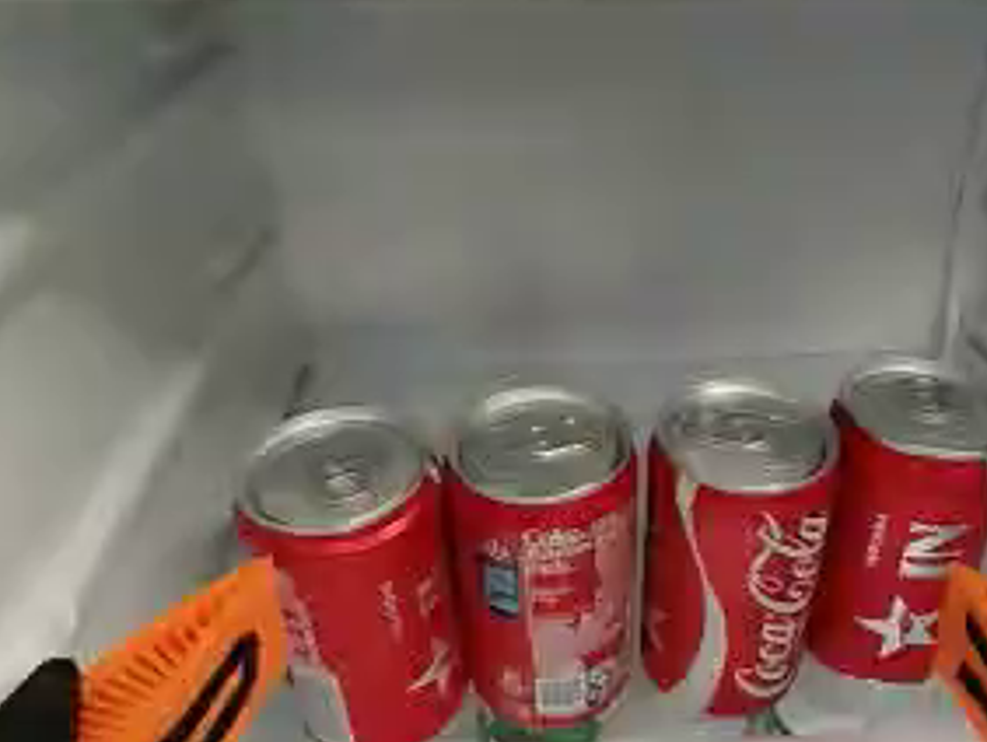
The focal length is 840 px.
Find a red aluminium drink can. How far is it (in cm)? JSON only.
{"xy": [929, 442], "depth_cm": 24.2}
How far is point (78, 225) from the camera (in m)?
0.242
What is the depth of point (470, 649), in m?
0.263
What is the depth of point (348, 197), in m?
0.426
